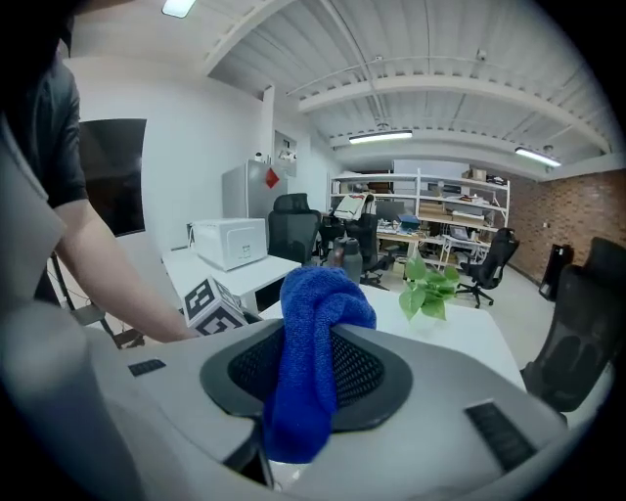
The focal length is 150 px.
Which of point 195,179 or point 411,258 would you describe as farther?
point 195,179

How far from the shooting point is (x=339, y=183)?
10.666ft

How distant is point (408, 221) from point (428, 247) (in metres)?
1.684

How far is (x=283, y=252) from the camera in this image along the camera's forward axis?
130.0 cm

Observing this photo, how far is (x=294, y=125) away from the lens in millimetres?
1910

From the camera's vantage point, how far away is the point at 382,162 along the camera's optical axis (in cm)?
350.9

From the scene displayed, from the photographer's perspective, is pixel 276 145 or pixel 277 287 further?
pixel 276 145

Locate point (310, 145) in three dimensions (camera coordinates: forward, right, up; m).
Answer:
(2.563, 0.035, 2.023)

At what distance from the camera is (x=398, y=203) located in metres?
2.381

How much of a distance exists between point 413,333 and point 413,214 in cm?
319.6

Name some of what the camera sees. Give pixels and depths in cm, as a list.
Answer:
- blue cloth [314, 342]: 9.1 cm

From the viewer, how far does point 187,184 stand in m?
1.130

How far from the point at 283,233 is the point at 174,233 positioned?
1.054 metres

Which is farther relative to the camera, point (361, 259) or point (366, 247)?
point (366, 247)

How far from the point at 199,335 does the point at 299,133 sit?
2.723m

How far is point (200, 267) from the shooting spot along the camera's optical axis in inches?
29.92

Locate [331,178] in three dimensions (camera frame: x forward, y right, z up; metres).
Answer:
(3.283, 0.526, 1.646)

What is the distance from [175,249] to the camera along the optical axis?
1119 millimetres
